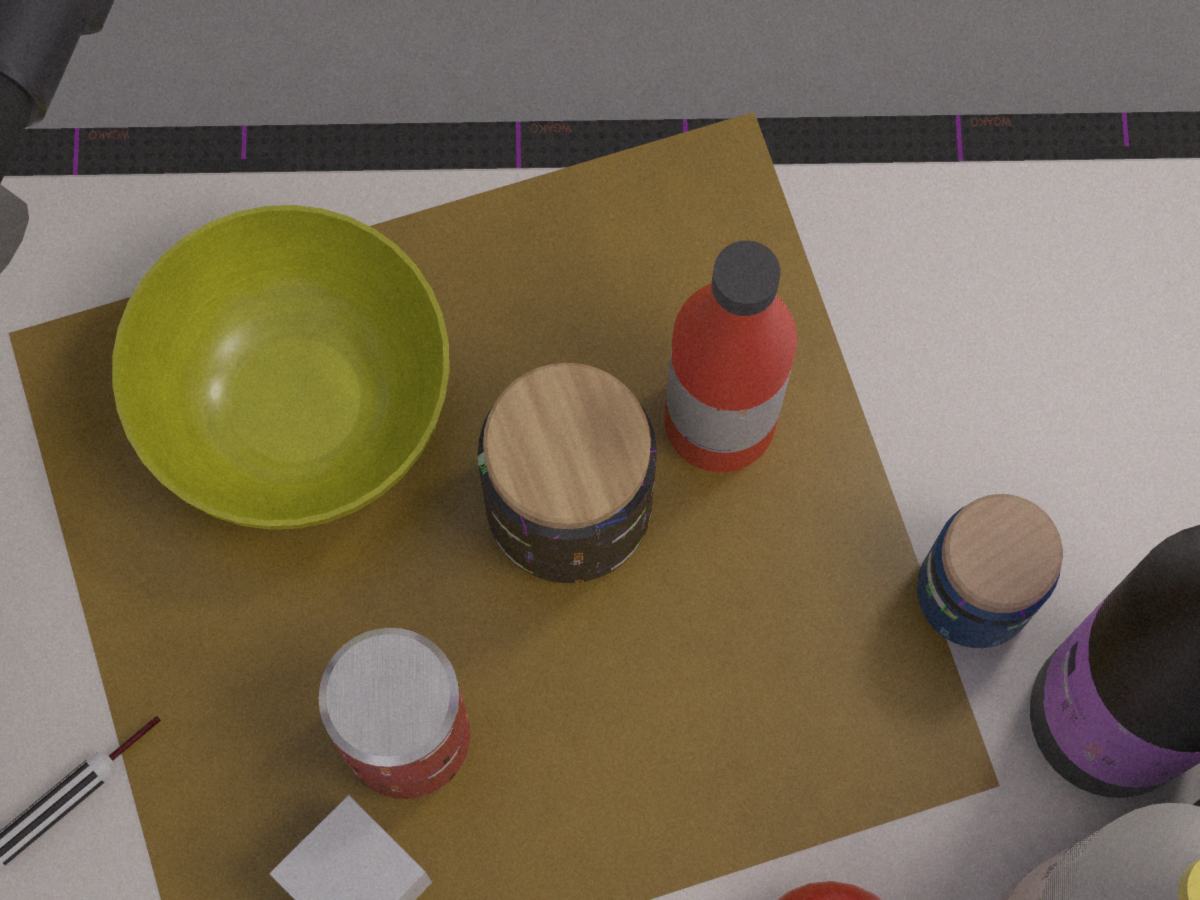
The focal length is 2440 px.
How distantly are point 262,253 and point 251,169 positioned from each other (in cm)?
74.2

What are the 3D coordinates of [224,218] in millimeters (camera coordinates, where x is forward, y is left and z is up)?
(1265, 194, 120)

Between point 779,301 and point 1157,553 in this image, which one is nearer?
point 1157,553

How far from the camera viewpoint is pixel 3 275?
1331 mm

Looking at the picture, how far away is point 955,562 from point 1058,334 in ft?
0.63

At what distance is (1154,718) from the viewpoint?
1067 millimetres

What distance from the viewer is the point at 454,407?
4.300ft

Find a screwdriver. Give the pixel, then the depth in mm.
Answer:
[62,799], 1238 mm

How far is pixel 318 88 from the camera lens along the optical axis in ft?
6.43

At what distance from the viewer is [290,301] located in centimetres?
131.4

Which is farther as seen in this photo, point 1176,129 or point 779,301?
point 1176,129

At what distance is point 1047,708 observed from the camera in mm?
1220

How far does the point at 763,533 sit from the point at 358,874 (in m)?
0.28

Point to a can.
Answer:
(395,712)

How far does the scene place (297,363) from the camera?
1.31m

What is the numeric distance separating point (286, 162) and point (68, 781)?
0.88 meters

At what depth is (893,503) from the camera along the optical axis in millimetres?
1297

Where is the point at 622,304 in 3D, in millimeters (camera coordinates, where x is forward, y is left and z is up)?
(1327, -12, 79)

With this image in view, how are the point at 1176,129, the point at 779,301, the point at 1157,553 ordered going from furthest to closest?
the point at 1176,129 > the point at 779,301 > the point at 1157,553
